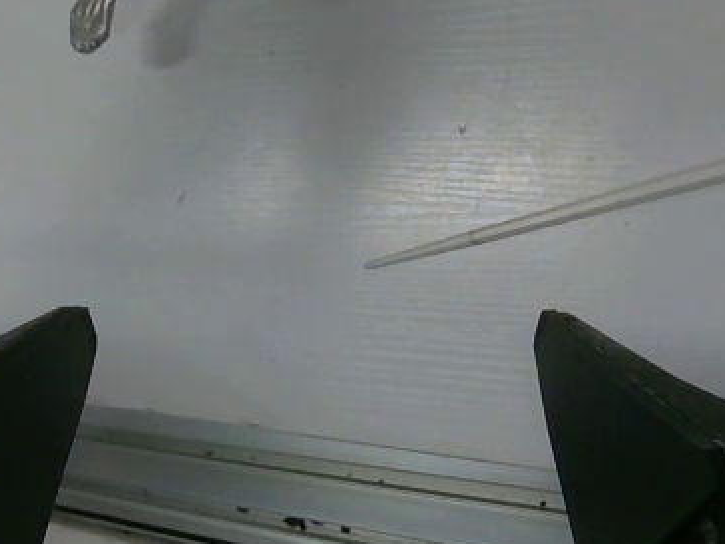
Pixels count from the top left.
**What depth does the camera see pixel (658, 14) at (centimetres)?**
28.8 centimetres.

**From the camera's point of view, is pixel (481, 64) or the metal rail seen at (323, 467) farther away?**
The metal rail seen at (323, 467).

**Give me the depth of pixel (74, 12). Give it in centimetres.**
35.7 centimetres.

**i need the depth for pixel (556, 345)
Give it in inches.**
5.4 inches.

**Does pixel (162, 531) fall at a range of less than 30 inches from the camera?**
Yep.

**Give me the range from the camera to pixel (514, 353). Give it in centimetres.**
31.7 centimetres.

